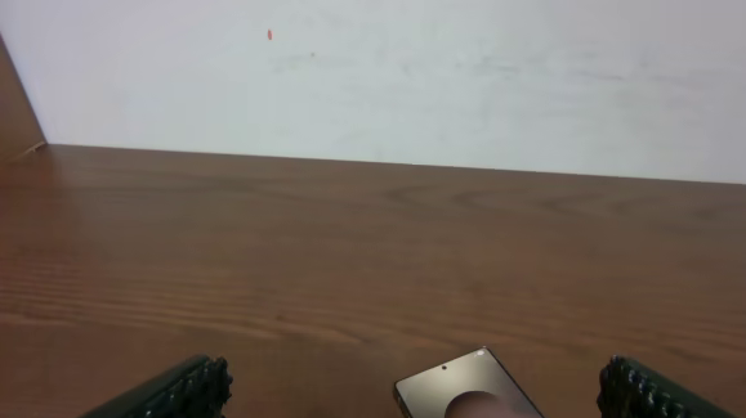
estimated depth of the phone seen at (490, 414):
261mm
the phone seen at (490, 414) side relative to gripper (left/right):
right
required vertical fingertip shift to the phone seen at (490, 414), wrist frame:
145mm down
